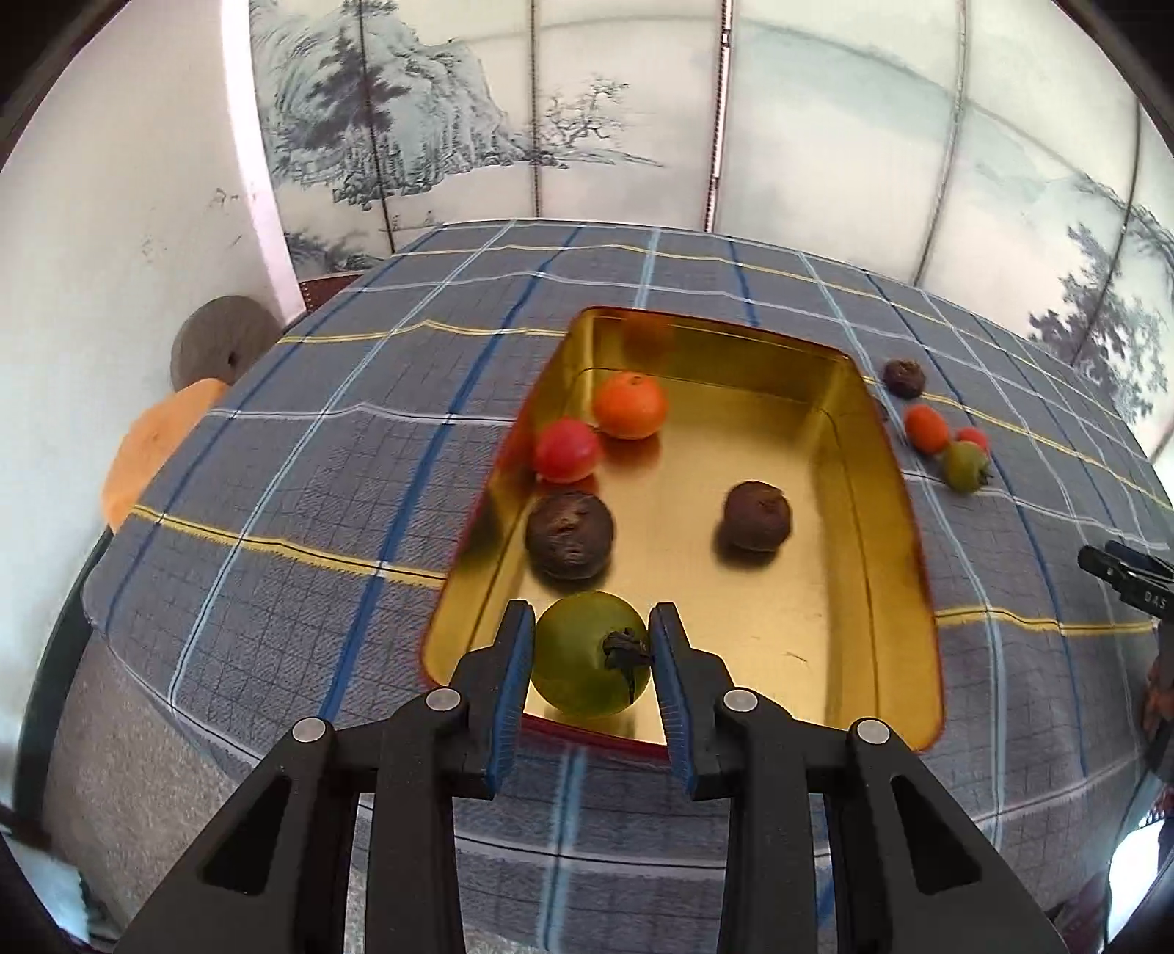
1. If two balls were rolled at equal speed straight from the camera, one to the painted folding screen and one to the green fruit located at (580, 661), which object would be hit later, the green fruit located at (580, 661) or the painted folding screen?
the painted folding screen
2. If the gold tin tray located at (892, 514) were pushed directly toward the centre of the photo, which way would it move in the image, left or right?
left
